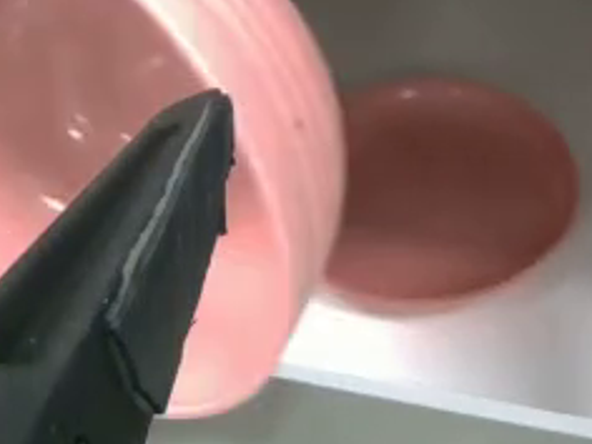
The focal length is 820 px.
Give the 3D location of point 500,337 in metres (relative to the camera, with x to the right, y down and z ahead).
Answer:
(0.102, 0.058, 0.408)

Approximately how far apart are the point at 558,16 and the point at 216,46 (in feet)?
1.483

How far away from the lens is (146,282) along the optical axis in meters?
0.096

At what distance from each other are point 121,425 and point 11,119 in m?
0.173

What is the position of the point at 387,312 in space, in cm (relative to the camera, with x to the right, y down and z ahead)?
(4.7, 4.6, 42.6)

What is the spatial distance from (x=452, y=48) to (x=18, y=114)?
0.375 metres

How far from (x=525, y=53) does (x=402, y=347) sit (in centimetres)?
24.4

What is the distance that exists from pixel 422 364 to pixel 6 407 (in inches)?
13.39

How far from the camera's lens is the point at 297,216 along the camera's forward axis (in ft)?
0.610

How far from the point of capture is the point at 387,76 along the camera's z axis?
1.778 feet

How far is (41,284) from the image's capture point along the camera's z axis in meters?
0.092

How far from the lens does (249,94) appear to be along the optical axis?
17.1 cm

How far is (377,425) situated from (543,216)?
0.948ft

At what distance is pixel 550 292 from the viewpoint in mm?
421

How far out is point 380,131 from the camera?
0.508 m

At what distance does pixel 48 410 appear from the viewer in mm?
80

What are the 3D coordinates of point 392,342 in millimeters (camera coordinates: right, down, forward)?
(49, 59, 415)

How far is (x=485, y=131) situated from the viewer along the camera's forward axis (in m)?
0.495
